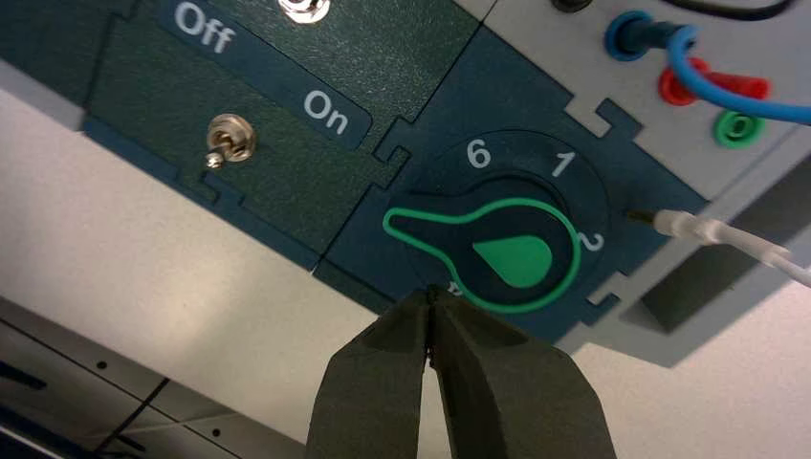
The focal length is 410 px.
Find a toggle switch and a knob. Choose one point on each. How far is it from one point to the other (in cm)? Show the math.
Toggle switch: pixel (230, 140), depth: about 13.8 cm
Knob: pixel (498, 254), depth: about 12.9 cm
Offset across the image: about 9.7 cm
Depth offset = 13.8 - 12.9 = 0.9 cm
Straight-line distance = sqrt(offset across the image^2 + depth offset^2) = sqrt(9.7^2 + 0.9^2) = 9.7 cm
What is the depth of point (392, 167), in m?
0.14
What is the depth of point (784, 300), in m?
0.25
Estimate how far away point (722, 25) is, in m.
0.12
